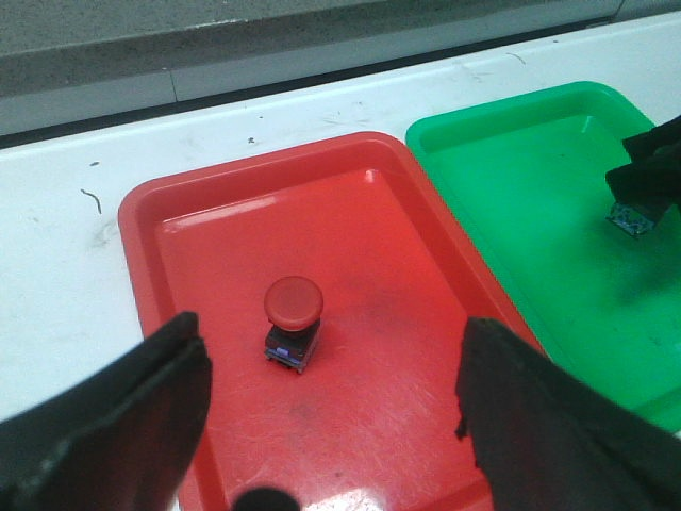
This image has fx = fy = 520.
Looking through the camera, the point at <265, 94> is about 581 millimetres away.
In this image, the depth of the point at <660, 402> is roughly 383 millimetres.
Measured in 3D, the distance from the white table @ <63, 266> to the green tray @ <532, 181> is 426 millimetres.
From the viewpoint of this photo, the white table @ <63, 266> is 421 millimetres away.
Measured from the camera, the green tray @ <532, 181> is 511 millimetres away.
In the comparison between the point at <555, 207> and the point at <262, 419>, the closer to the camera is the point at <262, 419>.
Comparing the point at <137, 67> with the point at <6, 428>, the nearer to the camera is the point at <6, 428>.
In camera coordinates, the point at <279, 46> has a depth of 521 millimetres.
